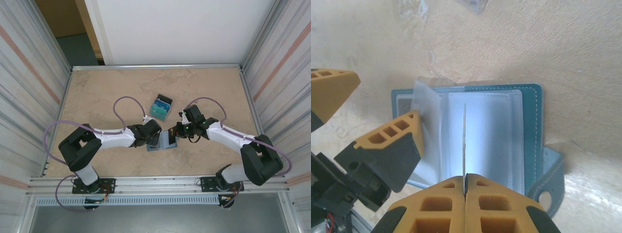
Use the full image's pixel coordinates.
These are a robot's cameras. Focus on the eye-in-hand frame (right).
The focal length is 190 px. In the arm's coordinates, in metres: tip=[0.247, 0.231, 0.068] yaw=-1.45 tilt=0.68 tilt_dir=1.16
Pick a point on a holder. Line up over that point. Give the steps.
Holder: pixel (532, 121)
Where the gripper would land: (511, 153)
Gap right in the image: about 0.014 m
Gap up in the image: about 0.024 m
Image right, in the arm's axes = (cos(yaw), sin(yaw)) = (cos(-1.45), sin(-1.45)) = (0.121, -0.993)
Image up, in the arm's axes = (-sin(yaw), cos(yaw)) = (0.993, 0.121)
Move = gap right * image right + gap up * image up = 0.014 * (0.121, -0.993) + 0.024 * (0.993, 0.121) = (0.026, -0.011) m
Target = tip + move = (0.247, 0.231) + (0.026, -0.011) = (0.273, 0.220) m
Distance to move = sqrt(0.026^2 + (-0.011)^2) = 0.028 m
Lined up before moving (within 0.02 m)? 0.028 >= 0.02, so no
